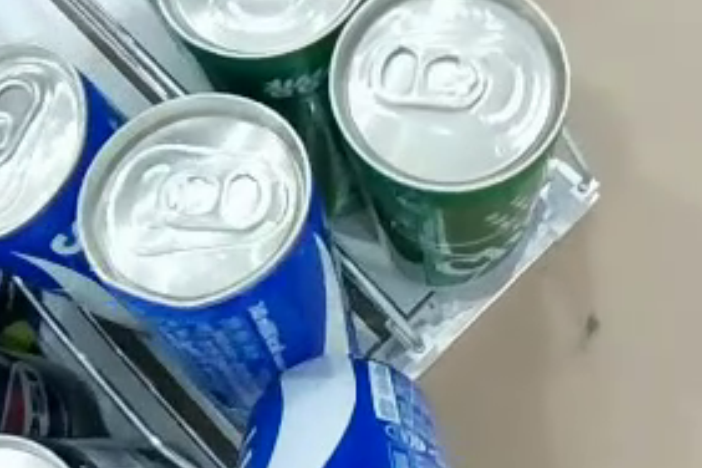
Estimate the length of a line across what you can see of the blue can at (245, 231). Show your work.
True size ≈ 4.5 cm
Edges: (132, 313), (312, 184)
Apparent size = √((312 − 132)² + (313 − 184)²) = 221 px
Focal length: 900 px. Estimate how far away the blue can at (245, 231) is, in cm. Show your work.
Depth = focal length × true size / apparent size = 900 × 4.5 / 221 = 18.3 cm
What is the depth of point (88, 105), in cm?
19.6
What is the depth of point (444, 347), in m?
0.319
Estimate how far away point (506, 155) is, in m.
0.186
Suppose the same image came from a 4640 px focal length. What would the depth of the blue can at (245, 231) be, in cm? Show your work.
Depth = focal length × true size / apparent size = 4640 × 4.5 / 221 = 94.5 cm
